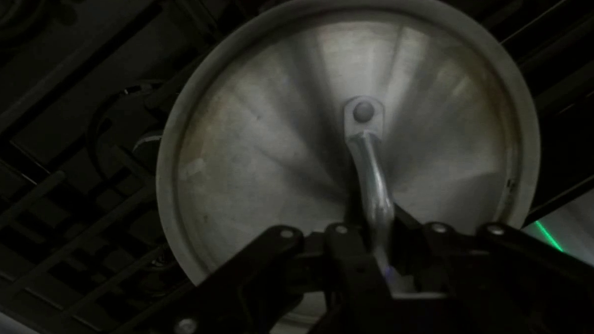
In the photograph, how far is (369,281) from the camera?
0.092m

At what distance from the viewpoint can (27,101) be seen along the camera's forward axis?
253 millimetres

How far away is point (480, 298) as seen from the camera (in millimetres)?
85

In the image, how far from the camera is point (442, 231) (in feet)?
0.412

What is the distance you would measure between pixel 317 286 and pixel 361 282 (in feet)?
0.115

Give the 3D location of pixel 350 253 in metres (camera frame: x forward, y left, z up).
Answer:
(0.107, -0.016, -0.026)

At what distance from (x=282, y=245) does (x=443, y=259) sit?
0.157 feet

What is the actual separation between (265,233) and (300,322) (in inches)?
3.09

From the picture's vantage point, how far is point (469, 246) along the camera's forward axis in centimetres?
11.8

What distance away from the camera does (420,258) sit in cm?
12.4

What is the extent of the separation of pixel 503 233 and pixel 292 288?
7.2 centimetres

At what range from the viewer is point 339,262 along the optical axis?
0.330ft

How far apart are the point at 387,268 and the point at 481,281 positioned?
0.054m

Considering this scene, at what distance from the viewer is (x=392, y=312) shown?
80mm

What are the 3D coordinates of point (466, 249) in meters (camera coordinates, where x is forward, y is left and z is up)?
(0.113, -0.053, -0.026)

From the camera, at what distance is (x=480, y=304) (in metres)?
0.082

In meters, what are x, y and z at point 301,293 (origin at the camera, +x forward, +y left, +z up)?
(0.122, -0.002, -0.043)
